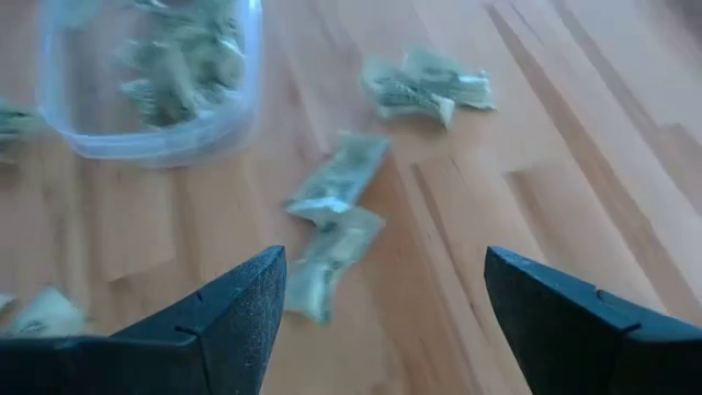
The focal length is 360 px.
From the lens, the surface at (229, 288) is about 77 mm away.
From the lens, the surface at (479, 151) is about 200 mm away.
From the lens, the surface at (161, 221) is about 186 mm away.
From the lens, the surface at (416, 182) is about 193 mm away.
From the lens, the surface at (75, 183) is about 193 mm away.
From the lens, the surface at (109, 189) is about 192 mm away.
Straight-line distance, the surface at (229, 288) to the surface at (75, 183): 174 mm.
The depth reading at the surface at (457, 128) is 204 mm.
